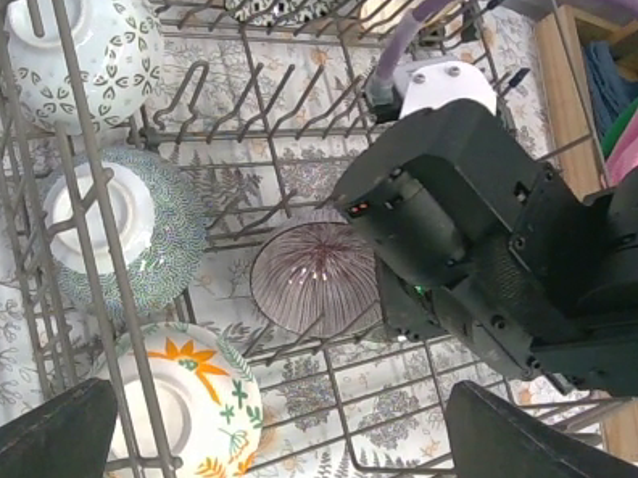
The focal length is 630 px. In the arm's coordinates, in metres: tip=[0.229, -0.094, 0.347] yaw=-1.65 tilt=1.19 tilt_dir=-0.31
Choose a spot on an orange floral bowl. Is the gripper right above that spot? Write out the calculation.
Orange floral bowl: pixel (210, 395)
Spot straight below the gripper: (50, 439)
Offset right in the picture ≈ 0.069 m
Offset up in the picture ≈ 0.023 m
Picture right, in the arm's axes = (cos(yaw), sin(yaw)) = (cos(-1.65), sin(-1.65)) = (-0.079, -0.997)
Picture up, in the arm's axes = (-sin(yaw), cos(yaw)) = (0.997, -0.079)
Move = offset right × picture right + offset up × picture up = 0.069 × (-0.079, -0.997) + 0.023 × (0.997, -0.079) = (0.017, -0.071) m
New position = tip + move = (0.229, -0.094) + (0.017, -0.071) = (0.246, -0.165) m
Length of the move = √(0.017² + (-0.071)²) = 0.073 m
Lined up (within 0.02 m)? 0.073 ≥ 0.02, so no
